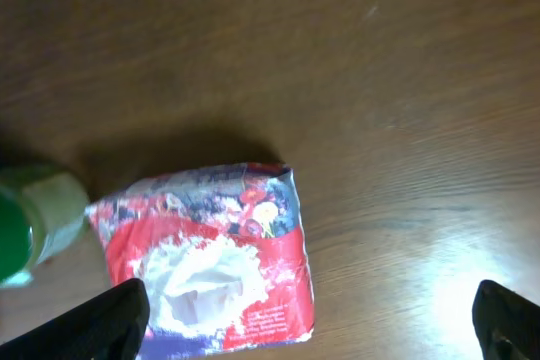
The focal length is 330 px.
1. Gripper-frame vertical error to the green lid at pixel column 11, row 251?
4.1cm down
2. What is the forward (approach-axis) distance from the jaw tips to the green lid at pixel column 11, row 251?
approx. 7.4cm
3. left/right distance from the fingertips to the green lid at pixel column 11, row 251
16.6cm to the left
